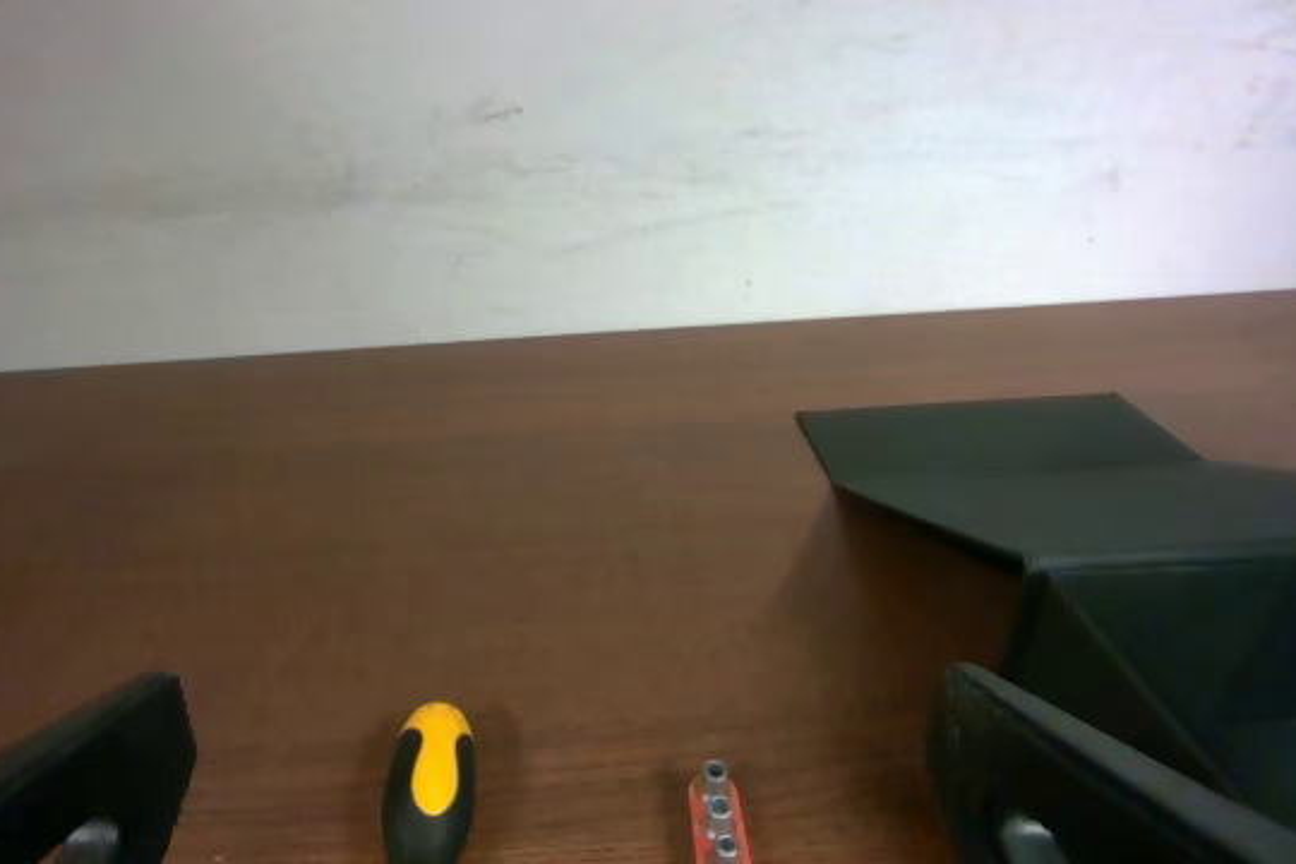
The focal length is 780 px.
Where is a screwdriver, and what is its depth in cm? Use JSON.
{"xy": [430, 788], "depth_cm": 24.5}
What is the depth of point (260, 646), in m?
0.343
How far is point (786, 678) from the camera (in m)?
0.314
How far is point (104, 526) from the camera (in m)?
0.426
